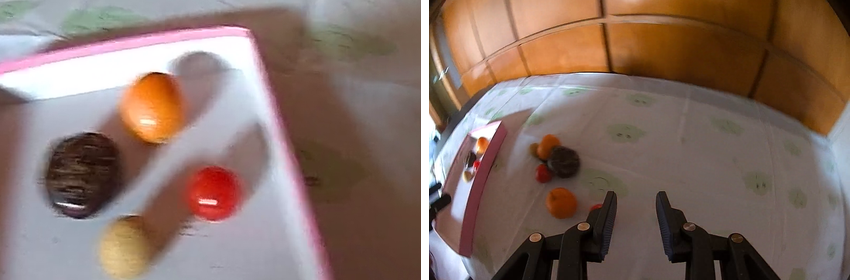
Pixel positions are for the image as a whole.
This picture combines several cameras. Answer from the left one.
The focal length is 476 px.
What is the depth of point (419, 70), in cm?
30.9
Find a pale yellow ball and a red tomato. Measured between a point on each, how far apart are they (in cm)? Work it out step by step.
Pale yellow ball: at (125, 248), depth ≈ 18.9 cm
Red tomato: at (214, 194), depth ≈ 21.0 cm
Offset across the image ≈ 4.1 cm
Depth offset = 21.0 - 18.9 = 2.1 cm
Total distance = √(offset across the image² + depth offset²) = √(4.1² + 2.1²) = 4.6 cm
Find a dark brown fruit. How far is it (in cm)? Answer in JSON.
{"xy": [83, 175], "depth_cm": 21.2}
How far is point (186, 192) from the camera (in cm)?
23.5
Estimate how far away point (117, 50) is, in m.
0.275
